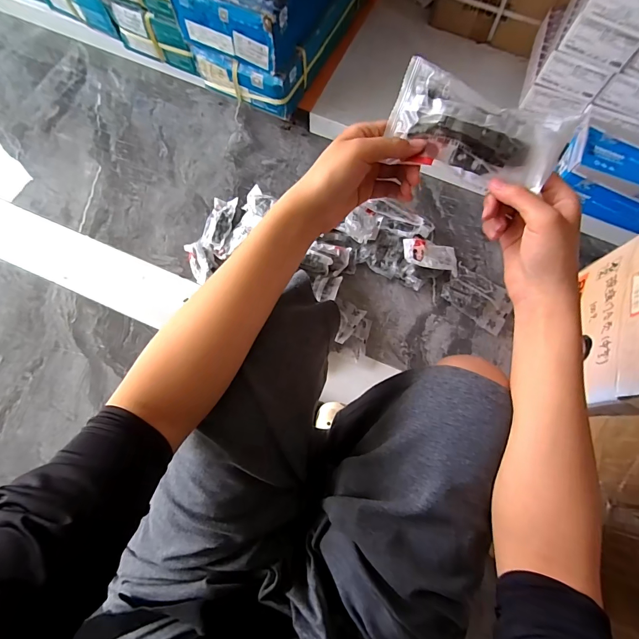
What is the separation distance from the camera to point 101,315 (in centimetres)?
79.6

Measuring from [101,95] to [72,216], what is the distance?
1.344 feet

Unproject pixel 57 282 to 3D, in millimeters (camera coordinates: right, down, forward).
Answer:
(-594, -82, 819)

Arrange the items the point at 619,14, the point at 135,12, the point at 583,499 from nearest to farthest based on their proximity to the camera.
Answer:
the point at 583,499, the point at 619,14, the point at 135,12

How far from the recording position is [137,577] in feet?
1.18

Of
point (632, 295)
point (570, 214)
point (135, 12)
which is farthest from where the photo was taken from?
point (135, 12)

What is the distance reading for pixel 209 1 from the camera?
743 millimetres

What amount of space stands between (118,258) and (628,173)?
115.6 cm

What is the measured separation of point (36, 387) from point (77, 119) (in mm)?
737

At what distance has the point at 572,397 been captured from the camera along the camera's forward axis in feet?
0.89

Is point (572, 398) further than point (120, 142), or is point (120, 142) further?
point (120, 142)

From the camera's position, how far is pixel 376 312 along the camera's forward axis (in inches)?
32.04

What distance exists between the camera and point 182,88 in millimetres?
1041

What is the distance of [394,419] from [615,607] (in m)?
0.34

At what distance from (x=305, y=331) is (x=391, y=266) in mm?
532

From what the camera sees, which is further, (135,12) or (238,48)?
(135,12)

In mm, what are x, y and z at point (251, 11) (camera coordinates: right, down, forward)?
(-133, -607, 723)

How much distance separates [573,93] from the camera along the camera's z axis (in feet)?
2.65

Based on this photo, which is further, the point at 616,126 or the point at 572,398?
the point at 616,126

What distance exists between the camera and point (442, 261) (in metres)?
0.80

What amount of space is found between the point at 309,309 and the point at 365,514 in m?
0.19

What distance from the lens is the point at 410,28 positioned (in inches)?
42.94

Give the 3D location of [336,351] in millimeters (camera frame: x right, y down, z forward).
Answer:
(38, 70, 764)
